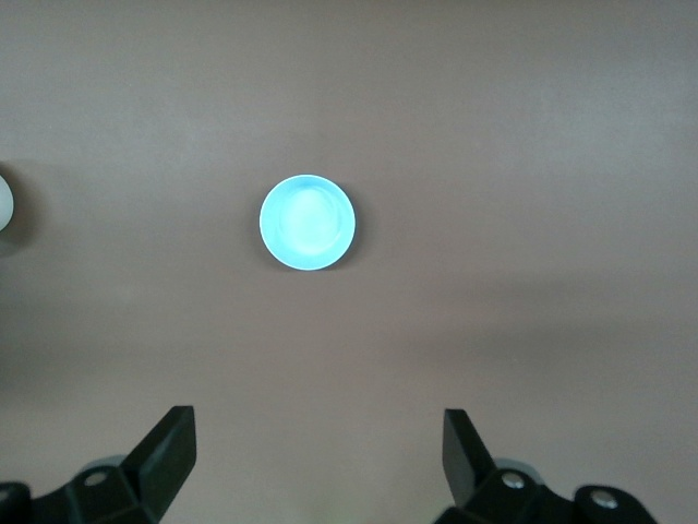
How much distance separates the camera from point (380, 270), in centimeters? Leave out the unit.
58.0

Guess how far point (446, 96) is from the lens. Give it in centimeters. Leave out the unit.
54.3

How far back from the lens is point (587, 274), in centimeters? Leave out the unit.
57.9

